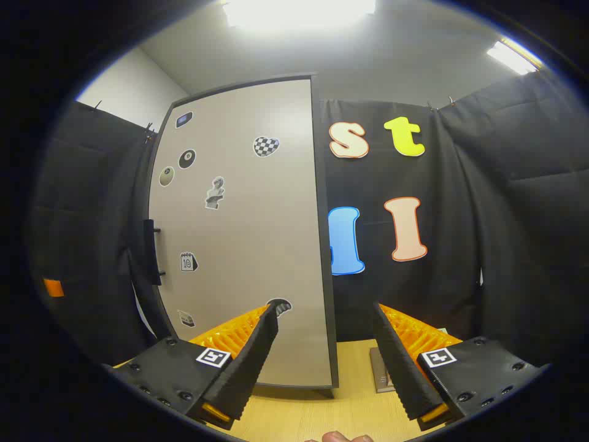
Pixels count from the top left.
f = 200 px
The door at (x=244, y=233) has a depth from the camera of 32.3 centimetres.
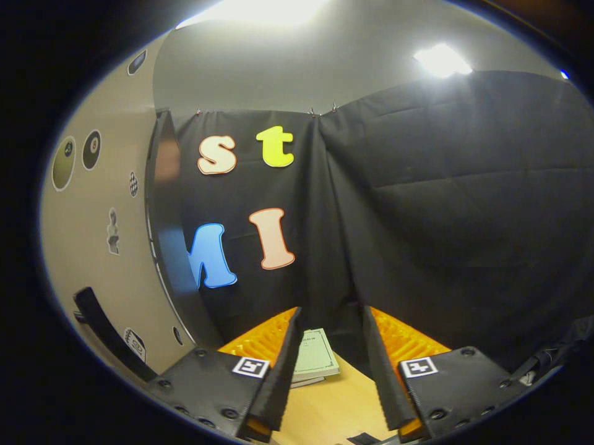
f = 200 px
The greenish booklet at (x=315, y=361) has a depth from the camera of 48.5 centimetres.
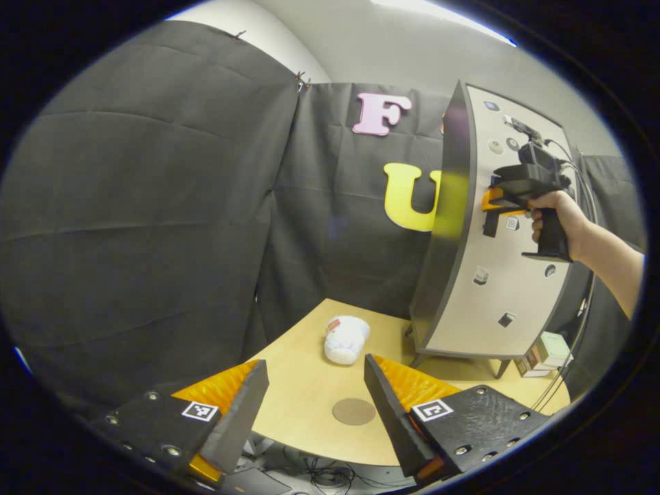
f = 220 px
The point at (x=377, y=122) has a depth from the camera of 91.4 centimetres.
